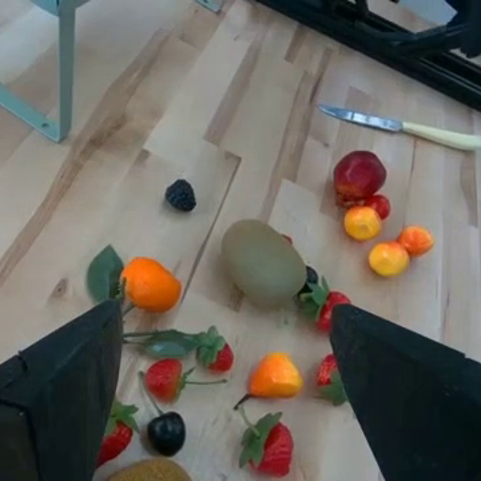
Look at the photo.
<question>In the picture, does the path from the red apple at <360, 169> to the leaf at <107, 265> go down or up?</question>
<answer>down</answer>
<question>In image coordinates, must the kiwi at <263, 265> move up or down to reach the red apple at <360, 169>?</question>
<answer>up</answer>
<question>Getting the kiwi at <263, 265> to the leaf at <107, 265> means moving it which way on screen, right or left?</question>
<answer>left</answer>
